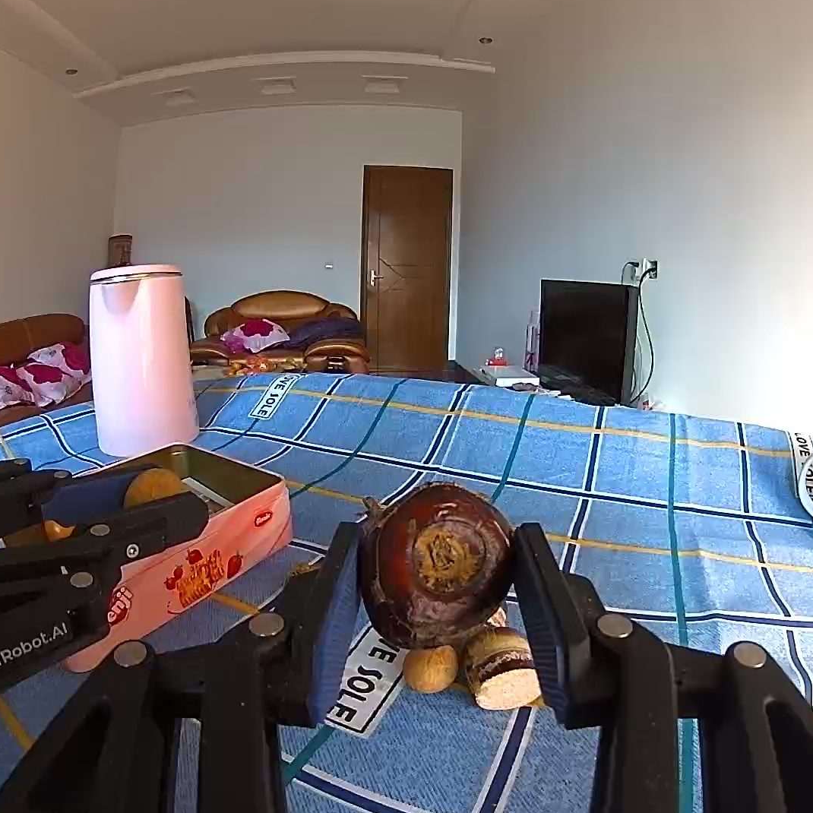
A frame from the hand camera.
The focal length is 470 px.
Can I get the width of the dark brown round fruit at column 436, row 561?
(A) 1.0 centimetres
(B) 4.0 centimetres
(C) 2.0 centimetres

(B)

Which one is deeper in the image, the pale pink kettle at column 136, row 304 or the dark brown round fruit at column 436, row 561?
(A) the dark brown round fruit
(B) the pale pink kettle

(B)

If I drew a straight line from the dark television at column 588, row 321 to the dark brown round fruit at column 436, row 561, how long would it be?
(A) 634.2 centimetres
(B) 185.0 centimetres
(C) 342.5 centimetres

(B)

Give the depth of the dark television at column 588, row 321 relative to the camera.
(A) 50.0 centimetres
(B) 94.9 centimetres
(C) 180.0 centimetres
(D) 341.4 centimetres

(C)

